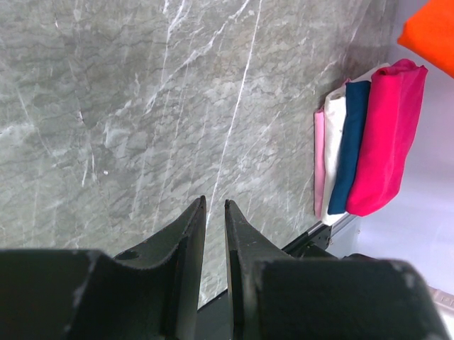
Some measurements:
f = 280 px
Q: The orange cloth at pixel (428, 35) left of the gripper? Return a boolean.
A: false
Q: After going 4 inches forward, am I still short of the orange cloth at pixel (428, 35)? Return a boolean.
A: true
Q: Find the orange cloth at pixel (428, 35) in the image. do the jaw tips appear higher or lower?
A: lower
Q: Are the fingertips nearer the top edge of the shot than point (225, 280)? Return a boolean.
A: true
